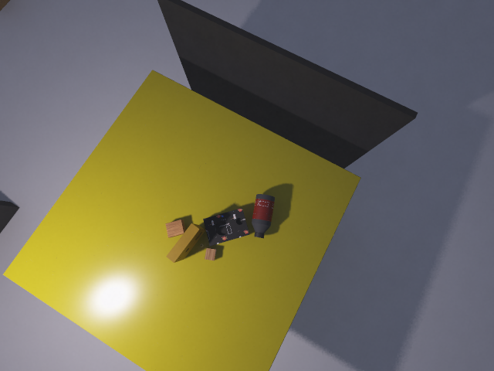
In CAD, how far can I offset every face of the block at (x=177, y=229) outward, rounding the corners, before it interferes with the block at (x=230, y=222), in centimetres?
6.7 cm
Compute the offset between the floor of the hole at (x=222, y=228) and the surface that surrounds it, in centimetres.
0.9 cm
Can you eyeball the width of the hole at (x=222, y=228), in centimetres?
4.2 cm
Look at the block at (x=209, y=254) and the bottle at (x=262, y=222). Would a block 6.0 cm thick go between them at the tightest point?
Yep
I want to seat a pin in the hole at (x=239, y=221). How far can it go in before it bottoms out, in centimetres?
1.0 cm
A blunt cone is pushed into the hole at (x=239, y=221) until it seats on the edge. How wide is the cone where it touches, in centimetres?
2.2 cm
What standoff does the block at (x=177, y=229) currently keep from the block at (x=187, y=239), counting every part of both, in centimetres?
1.6 cm
